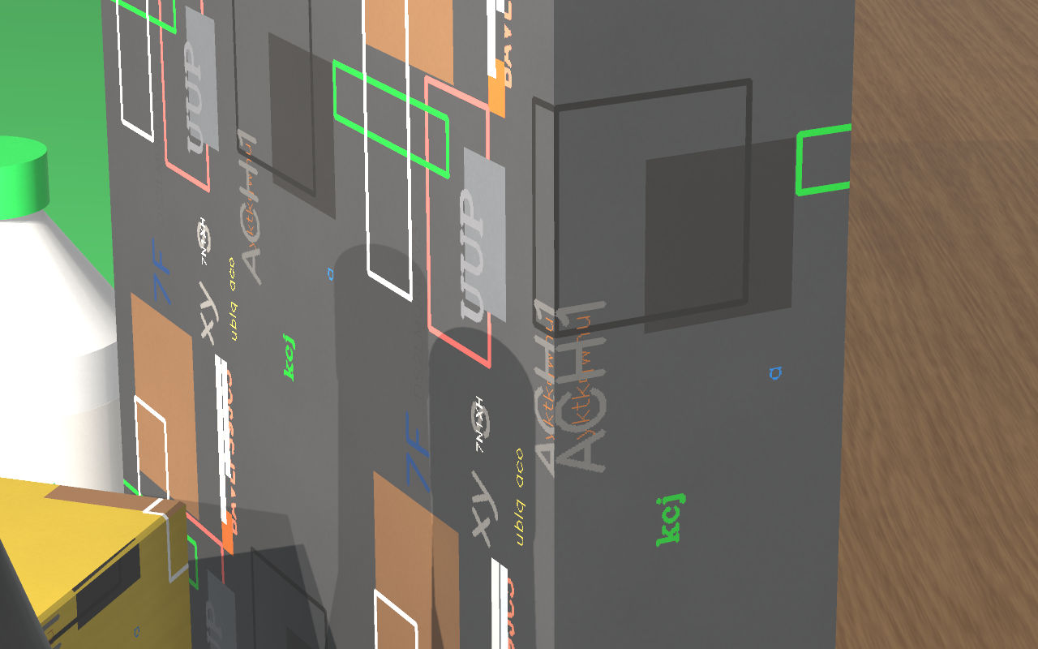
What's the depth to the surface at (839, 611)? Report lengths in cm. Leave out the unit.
255
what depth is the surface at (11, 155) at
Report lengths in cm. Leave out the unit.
75
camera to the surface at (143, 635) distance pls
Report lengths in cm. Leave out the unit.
55
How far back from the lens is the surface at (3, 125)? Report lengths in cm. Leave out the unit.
134
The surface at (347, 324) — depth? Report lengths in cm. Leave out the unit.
55
